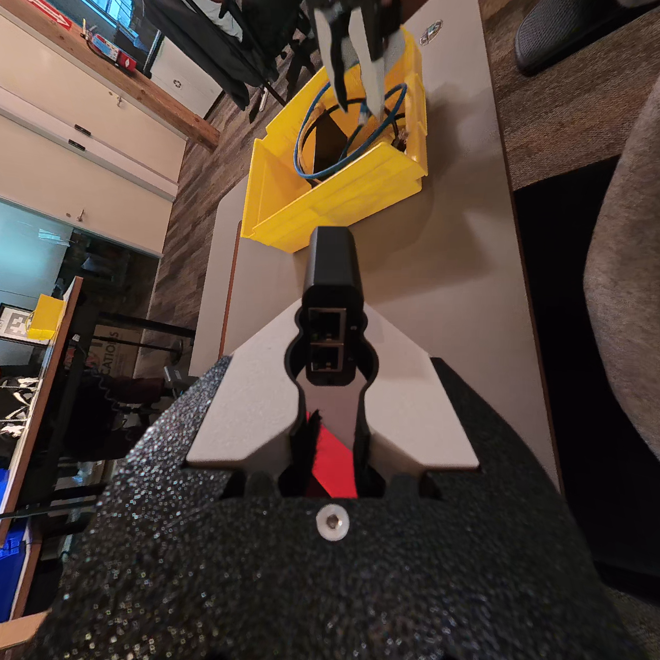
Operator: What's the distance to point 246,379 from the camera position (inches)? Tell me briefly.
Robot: It's roughly 3.3 in from the lens.
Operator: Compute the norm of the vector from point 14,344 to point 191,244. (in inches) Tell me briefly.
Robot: 76.9 in
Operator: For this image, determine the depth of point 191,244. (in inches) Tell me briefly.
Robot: Depth: 123.7 in.
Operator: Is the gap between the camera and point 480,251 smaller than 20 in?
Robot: Yes
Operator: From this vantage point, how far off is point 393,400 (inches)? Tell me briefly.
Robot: About 3.1 in.
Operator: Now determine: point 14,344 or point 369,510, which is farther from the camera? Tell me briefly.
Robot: Point 14,344 is further away.
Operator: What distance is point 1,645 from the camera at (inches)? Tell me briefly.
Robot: The camera is 14.5 in from point 1,645.
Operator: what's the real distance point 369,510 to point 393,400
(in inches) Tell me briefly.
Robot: Estimated: 1.3 in.
